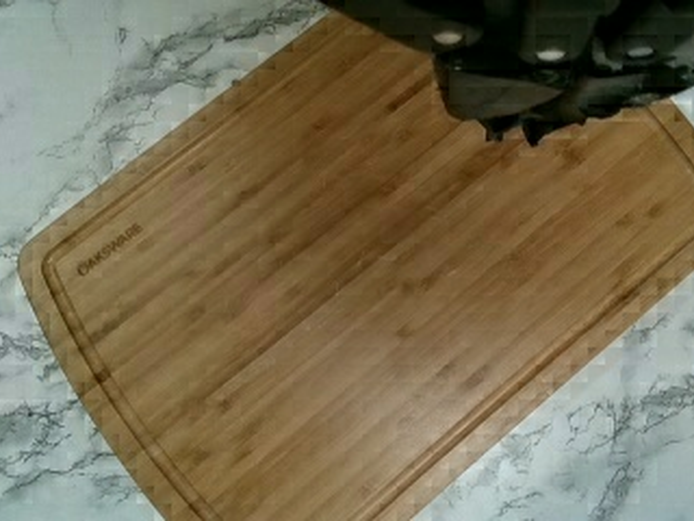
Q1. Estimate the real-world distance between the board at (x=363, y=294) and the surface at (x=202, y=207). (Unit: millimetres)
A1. About 123 mm.

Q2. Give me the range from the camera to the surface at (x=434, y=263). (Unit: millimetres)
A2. Estimated at 432 mm.

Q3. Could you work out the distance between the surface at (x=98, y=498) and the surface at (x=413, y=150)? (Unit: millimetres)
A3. About 298 mm, straight-line.

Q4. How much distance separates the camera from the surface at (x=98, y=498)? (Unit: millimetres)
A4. Somewhere near 433 mm.

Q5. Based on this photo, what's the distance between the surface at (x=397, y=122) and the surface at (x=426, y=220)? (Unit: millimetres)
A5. Best guess: 72 mm.

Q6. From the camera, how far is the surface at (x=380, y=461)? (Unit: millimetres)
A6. Roughly 418 mm.

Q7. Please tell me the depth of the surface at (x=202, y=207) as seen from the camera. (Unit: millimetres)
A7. Estimated at 456 mm.

